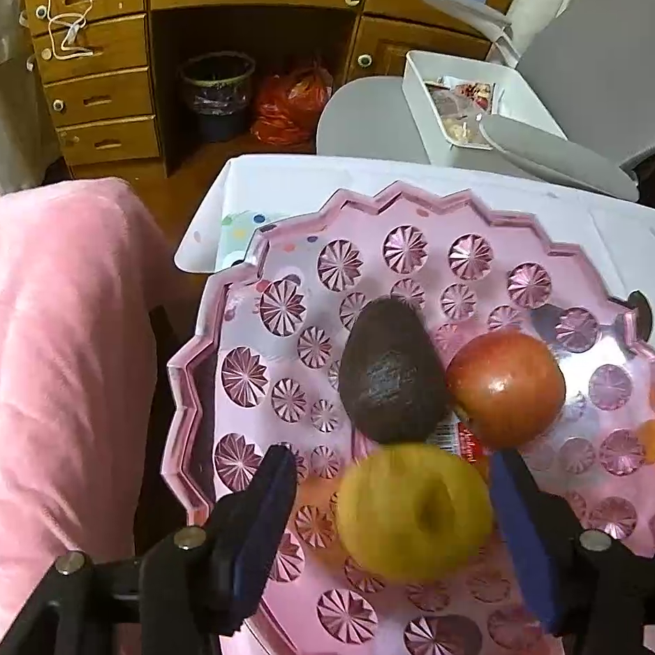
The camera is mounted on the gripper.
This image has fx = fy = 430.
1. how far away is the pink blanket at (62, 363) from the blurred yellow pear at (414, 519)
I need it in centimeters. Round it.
39 cm.
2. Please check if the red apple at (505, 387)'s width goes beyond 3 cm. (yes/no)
Yes.
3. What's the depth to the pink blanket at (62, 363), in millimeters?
347 mm.
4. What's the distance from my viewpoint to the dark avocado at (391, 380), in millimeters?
210 mm.
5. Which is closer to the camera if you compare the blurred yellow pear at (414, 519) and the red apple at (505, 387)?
The blurred yellow pear.
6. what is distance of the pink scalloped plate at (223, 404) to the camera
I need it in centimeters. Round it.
19 cm.
